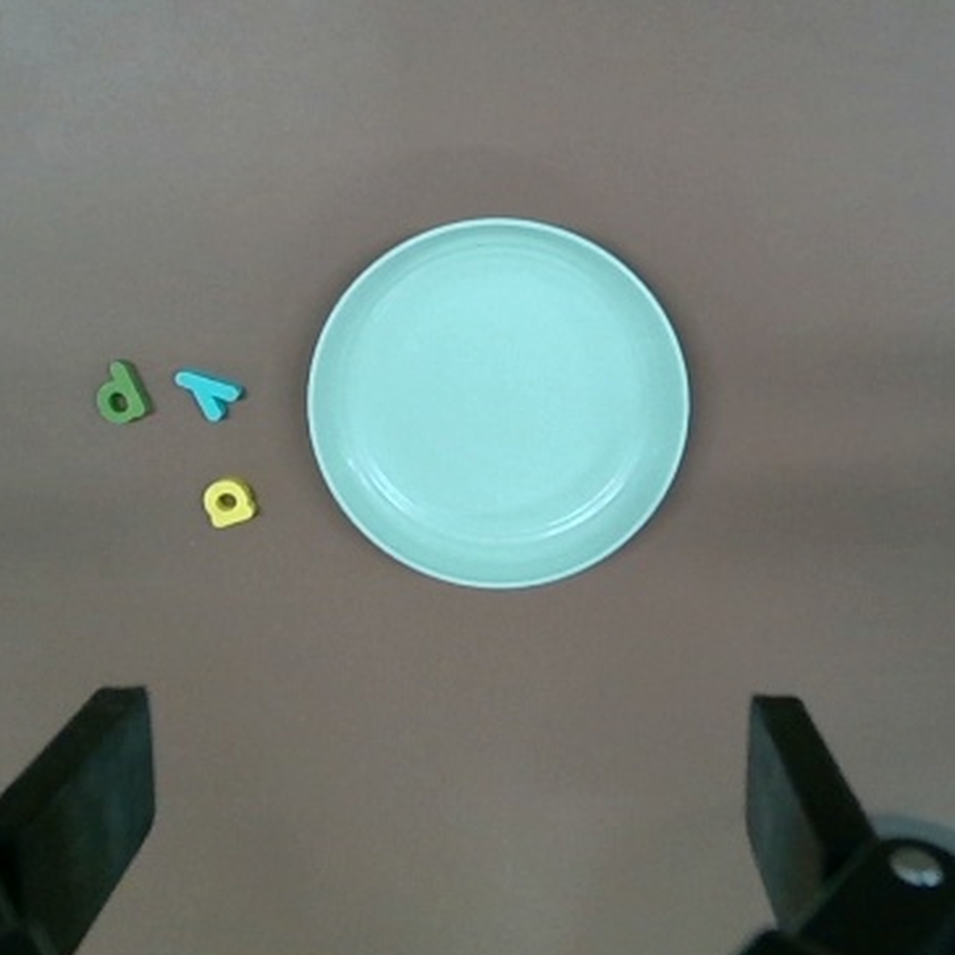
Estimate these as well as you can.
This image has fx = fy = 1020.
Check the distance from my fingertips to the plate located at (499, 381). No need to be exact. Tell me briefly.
Close to 386 millimetres.
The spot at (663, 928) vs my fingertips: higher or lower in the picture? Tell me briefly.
The spot at (663, 928) is lower in the picture.
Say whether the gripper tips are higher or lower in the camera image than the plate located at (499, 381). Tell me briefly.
The gripper tips are lower in the camera image.
